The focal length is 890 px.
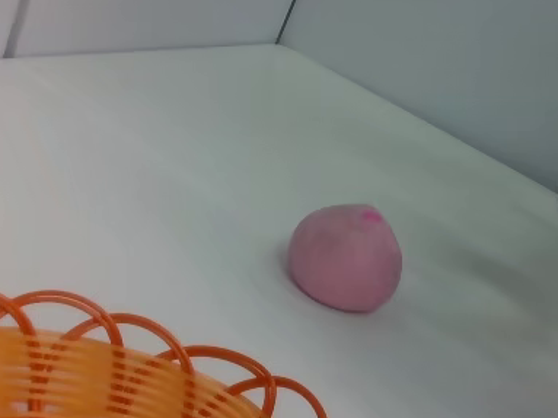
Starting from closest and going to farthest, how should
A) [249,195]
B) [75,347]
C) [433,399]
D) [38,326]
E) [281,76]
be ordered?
1. [75,347]
2. [38,326]
3. [433,399]
4. [249,195]
5. [281,76]

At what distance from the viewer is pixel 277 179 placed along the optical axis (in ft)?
2.045

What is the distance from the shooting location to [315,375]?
0.427m

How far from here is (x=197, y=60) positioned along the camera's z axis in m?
0.793

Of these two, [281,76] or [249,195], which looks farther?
[281,76]

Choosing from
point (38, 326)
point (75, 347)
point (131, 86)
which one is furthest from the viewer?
point (131, 86)

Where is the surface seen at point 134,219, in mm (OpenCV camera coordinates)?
(-79, 6, 494)

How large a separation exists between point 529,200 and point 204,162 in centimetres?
36.0

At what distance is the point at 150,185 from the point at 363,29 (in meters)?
0.456

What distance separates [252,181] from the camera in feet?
1.980

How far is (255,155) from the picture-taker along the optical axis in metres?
0.649

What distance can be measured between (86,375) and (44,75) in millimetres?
341

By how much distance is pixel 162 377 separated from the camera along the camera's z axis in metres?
0.338

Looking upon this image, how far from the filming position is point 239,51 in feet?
2.857

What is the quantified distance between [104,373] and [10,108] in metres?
0.272

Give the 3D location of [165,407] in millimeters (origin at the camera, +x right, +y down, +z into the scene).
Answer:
(-42, 73, 334)

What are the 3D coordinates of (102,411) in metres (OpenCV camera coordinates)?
(-0.063, 0.073, 0.328)

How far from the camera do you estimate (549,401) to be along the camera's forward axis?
0.493 metres

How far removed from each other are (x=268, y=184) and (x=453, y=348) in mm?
179

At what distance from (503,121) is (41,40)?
1.537ft

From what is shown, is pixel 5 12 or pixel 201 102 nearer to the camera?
pixel 5 12

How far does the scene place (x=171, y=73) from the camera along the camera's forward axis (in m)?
0.733
